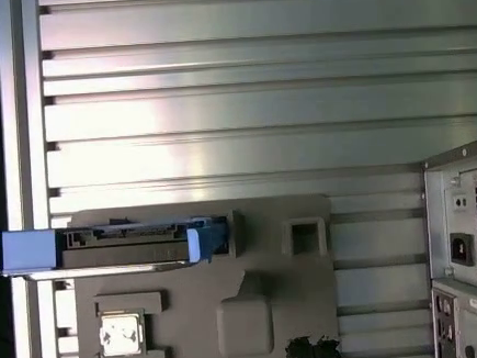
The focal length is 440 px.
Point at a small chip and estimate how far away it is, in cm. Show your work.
Location: (122, 333)
Endpoints: (100, 335), (142, 333)
Span in pixels = √((142 − 100)² + (335 − 333)²) = 42 px
Real span ≈ 3.4 cm
Depth = focal length × real span / span in pixels = 440 × 3.4 / 42 = 35.6 cm
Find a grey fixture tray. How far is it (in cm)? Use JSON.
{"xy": [259, 265], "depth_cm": 36.4}
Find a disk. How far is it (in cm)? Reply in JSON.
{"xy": [105, 248], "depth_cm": 21.5}
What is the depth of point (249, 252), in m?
0.364
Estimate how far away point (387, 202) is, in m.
0.374
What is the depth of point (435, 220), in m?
0.364
